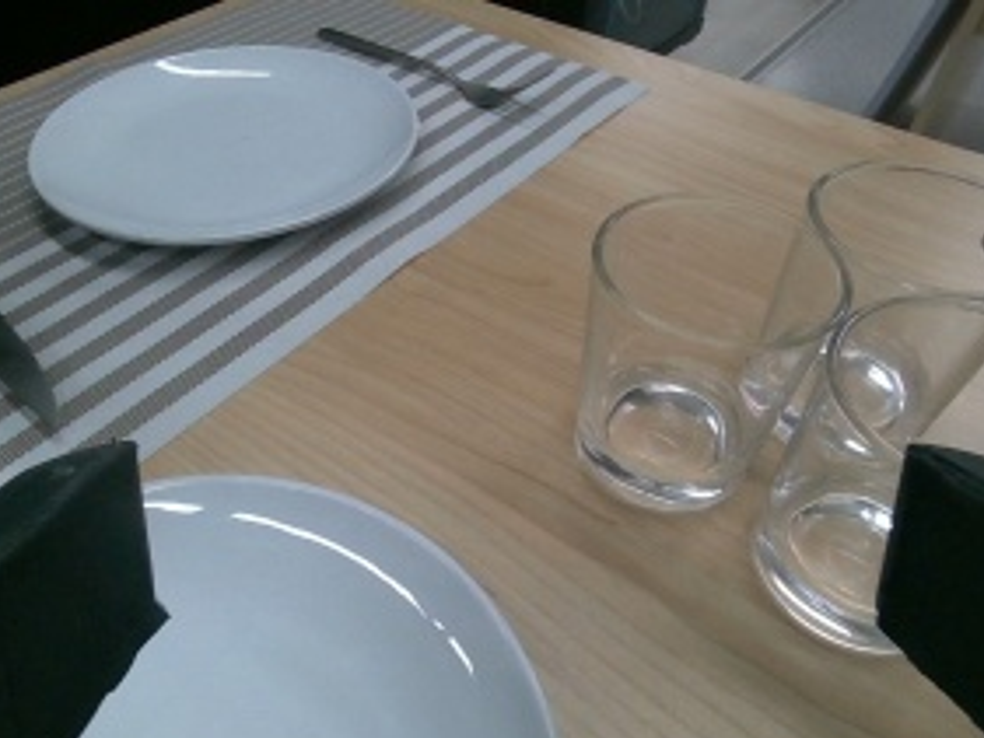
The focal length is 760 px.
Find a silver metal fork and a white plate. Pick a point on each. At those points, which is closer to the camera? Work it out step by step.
Silver metal fork: at (492, 96), depth ~ 46.1 cm
White plate: at (222, 145), depth ~ 41.7 cm
Comparison: 41.7 < 46.1
Closer: white plate
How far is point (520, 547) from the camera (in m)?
0.26
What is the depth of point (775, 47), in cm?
203.8
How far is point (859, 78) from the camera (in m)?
1.93
